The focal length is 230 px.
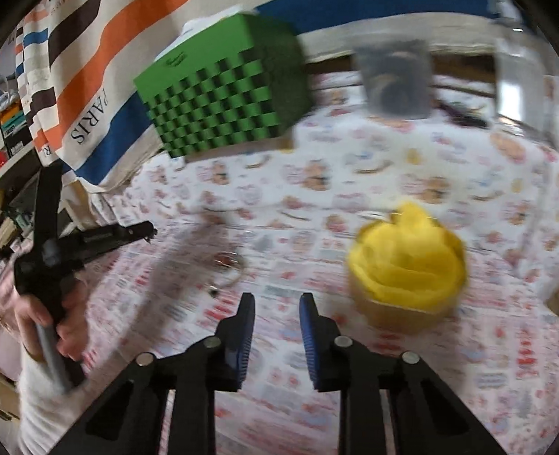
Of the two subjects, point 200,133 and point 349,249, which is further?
point 349,249

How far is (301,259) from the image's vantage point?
26.6 cm

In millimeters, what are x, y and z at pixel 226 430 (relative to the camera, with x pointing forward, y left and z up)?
(127, 45, -168)

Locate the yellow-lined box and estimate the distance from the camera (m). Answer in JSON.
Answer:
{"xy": [407, 261], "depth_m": 0.204}

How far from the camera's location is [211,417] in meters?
0.044

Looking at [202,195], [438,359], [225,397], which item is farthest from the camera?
[202,195]

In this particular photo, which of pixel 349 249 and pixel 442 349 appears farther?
pixel 349 249

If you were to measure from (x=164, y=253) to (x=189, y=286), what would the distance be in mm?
112

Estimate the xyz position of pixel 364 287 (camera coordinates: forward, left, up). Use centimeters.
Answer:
(17.5, -7.2, -5.0)

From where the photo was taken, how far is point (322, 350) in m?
0.075

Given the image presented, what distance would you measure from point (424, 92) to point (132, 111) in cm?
39.7

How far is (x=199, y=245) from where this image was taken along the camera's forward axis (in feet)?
1.105

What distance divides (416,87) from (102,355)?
1.626 ft

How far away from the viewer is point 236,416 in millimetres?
137

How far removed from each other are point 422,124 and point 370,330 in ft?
0.649

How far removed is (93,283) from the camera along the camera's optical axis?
0.356 metres

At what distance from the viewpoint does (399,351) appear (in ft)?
0.494

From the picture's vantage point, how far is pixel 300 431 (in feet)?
0.388
